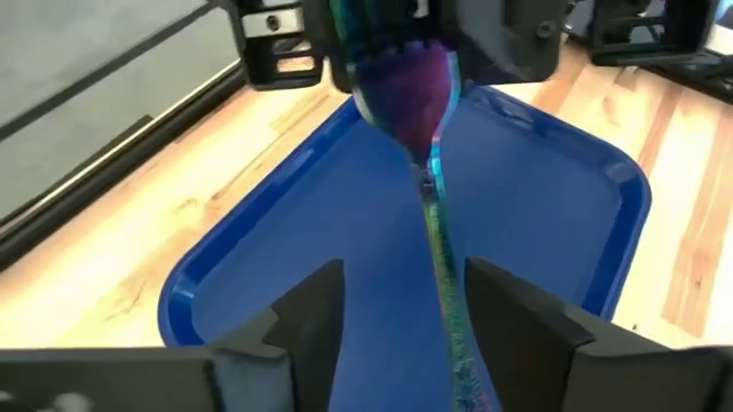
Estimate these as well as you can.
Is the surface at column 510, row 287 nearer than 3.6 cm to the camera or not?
No.
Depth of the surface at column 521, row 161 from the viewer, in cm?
About 44.4 cm from the camera.
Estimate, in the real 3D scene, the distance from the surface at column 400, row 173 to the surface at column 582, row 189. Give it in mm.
My estimate is 212 mm.
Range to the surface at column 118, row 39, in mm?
1862 mm, roughly.
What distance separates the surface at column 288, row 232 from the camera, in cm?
Somewhere near 38.6 cm.
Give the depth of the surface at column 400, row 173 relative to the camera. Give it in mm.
About 429 mm.
